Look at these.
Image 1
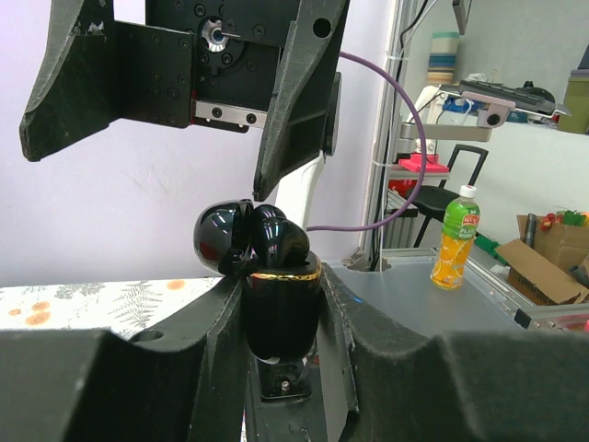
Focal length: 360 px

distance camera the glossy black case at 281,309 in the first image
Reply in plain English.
Close to 103 mm.
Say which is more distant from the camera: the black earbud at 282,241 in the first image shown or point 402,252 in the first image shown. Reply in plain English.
Point 402,252 in the first image shown sits farther back.
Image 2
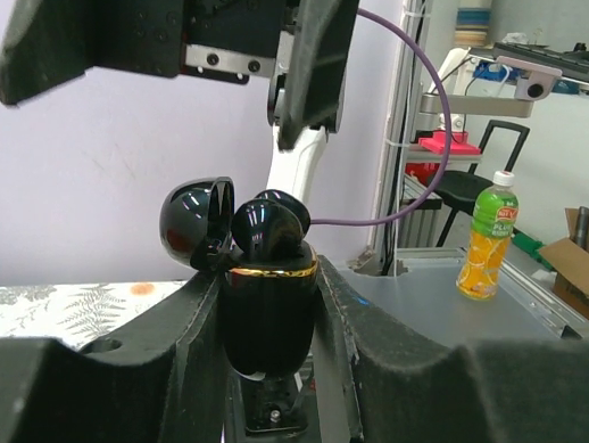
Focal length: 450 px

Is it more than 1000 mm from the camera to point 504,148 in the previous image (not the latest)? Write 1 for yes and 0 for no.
1
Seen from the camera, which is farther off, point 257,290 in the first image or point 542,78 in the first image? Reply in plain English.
Point 542,78 in the first image is deeper.
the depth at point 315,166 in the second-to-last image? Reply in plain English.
Approximately 525 mm.
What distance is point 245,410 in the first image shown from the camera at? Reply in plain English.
I'd say 470 mm.
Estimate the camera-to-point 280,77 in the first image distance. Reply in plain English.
Roughly 147 mm.
